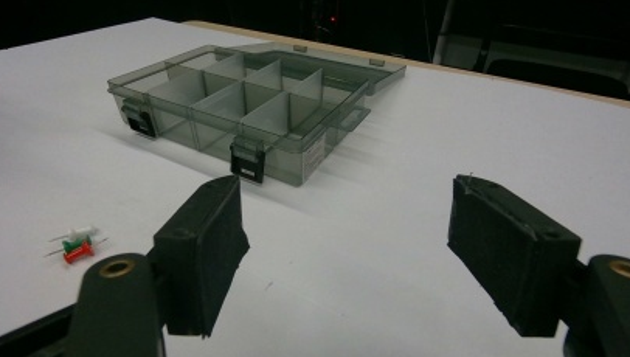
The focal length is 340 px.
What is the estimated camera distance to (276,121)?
0.916ft

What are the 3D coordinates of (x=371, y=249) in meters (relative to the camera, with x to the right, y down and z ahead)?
(0.034, 0.043, 0.205)

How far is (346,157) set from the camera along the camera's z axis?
0.921 feet

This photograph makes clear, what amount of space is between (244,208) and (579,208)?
0.239m

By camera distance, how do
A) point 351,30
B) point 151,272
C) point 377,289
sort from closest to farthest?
point 151,272, point 377,289, point 351,30

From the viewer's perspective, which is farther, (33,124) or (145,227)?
(33,124)

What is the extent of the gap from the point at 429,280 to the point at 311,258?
0.068 metres

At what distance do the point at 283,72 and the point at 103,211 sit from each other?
0.695 feet

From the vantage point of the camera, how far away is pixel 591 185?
0.262 metres

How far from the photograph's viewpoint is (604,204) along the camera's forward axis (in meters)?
0.245

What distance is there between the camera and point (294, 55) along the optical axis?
1.538 ft

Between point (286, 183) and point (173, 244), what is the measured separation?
0.186 m

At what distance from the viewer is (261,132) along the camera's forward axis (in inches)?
8.92

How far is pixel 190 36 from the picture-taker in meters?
0.542

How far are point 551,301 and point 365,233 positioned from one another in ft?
0.484

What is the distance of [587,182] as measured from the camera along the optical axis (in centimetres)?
26.5

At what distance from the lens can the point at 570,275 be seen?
0.218ft

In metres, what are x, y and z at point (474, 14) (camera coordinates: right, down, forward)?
(0.681, -0.701, 1.425)

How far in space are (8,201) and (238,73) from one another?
8.81 inches

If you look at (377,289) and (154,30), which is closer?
(377,289)

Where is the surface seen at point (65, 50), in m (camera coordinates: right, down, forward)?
(-0.349, -0.180, 0.471)

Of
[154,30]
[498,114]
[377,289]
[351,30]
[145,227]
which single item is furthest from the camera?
[351,30]

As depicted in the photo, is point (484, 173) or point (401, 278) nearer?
point (401, 278)
